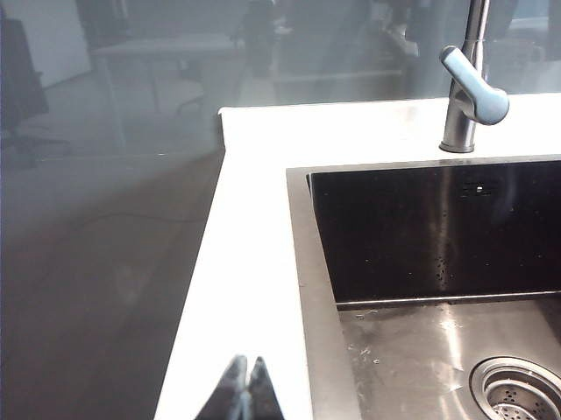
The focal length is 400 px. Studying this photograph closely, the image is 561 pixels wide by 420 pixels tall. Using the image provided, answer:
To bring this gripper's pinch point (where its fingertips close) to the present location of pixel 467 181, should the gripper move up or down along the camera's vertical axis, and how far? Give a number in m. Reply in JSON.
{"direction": "up", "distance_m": 0.076}

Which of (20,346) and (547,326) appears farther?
(20,346)

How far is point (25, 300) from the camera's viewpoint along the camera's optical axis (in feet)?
2.367

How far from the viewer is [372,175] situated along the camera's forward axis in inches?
19.81

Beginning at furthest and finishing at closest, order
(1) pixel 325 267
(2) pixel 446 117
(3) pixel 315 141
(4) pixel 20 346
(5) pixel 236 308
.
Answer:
(4) pixel 20 346, (3) pixel 315 141, (2) pixel 446 117, (1) pixel 325 267, (5) pixel 236 308

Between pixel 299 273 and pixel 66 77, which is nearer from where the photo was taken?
pixel 299 273

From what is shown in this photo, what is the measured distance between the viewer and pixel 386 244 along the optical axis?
1.802 ft

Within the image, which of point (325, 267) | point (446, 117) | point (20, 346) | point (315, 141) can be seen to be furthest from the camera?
point (20, 346)

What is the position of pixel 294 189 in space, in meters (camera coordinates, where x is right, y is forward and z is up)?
(0.008, 0.453, 0.025)

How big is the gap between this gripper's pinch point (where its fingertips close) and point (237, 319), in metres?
0.178

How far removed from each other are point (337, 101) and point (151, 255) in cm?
41.4

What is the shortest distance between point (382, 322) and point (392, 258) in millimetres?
90

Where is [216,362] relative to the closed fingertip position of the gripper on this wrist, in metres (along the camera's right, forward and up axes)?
(-0.033, 0.140, -0.051)

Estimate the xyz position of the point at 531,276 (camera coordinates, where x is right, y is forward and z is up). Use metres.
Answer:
(0.353, 0.579, -0.096)

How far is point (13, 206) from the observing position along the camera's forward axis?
64.9 centimetres

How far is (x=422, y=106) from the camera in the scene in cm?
60.2

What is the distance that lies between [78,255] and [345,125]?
506 millimetres

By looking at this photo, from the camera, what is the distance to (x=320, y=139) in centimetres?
62.7

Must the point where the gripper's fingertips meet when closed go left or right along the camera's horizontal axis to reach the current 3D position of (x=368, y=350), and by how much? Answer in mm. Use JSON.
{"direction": "right", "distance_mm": 113}

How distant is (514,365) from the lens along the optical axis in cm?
47.7

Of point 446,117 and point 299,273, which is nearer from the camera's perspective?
point 299,273

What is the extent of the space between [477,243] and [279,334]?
1.323 ft

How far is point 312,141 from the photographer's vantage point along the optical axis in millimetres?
622

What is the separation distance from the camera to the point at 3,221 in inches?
25.89

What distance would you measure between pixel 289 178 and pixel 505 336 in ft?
1.151

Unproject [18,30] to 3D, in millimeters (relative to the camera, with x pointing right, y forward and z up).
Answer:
(-368, 543, 248)

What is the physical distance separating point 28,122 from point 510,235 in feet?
2.341
